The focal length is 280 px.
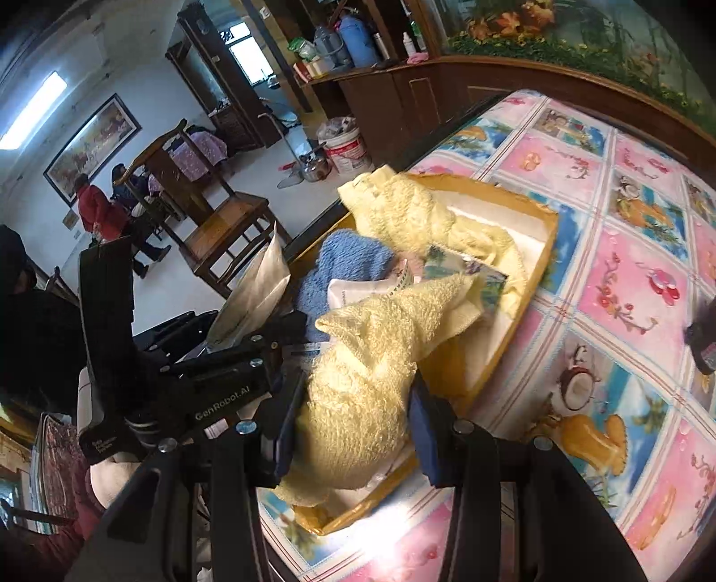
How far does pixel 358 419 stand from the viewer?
0.320 ft

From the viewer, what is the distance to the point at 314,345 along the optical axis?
0.631 ft

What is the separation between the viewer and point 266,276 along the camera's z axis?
7.64 inches

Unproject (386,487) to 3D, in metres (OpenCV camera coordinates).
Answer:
(0.017, 0.096, 0.121)

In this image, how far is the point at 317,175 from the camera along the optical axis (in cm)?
196.9

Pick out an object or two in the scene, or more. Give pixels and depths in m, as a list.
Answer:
- yellow towel [402, 210]: 0.219 m
- wooden chair [215, 223]: 1.138 m
- shallow cardboard box [543, 250]: 0.171 m
- blue towel [339, 264]: 0.202 m

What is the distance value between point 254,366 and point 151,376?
0.06 meters

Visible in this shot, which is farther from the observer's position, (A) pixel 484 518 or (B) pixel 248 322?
(B) pixel 248 322

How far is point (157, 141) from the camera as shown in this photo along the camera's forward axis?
0.88 meters

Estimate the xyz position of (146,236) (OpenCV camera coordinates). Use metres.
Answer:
(-2.899, -0.939, 2.940)

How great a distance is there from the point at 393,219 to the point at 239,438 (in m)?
0.20

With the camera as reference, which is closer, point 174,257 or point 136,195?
point 136,195

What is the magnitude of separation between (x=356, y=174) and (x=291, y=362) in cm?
190.7

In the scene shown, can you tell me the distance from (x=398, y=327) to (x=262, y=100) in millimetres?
4002

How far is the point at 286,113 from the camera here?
3162mm

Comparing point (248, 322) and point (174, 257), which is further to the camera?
point (174, 257)

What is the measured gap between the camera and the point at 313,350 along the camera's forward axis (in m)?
0.19

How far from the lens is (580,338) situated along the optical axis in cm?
16.0
